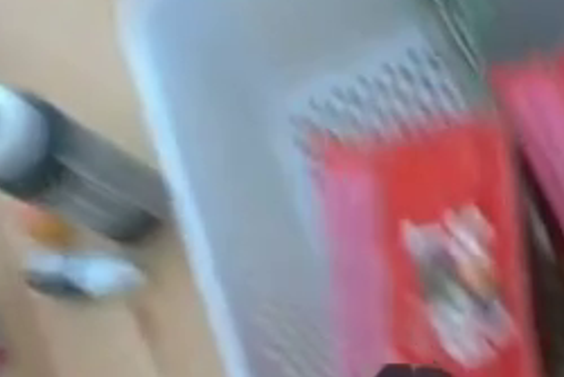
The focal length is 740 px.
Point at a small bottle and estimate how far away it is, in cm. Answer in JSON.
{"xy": [41, 159], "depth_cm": 24.2}
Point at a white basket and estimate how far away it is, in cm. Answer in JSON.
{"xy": [278, 41], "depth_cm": 27.5}
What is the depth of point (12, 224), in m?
0.332
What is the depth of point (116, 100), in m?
0.331
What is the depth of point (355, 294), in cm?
15.2
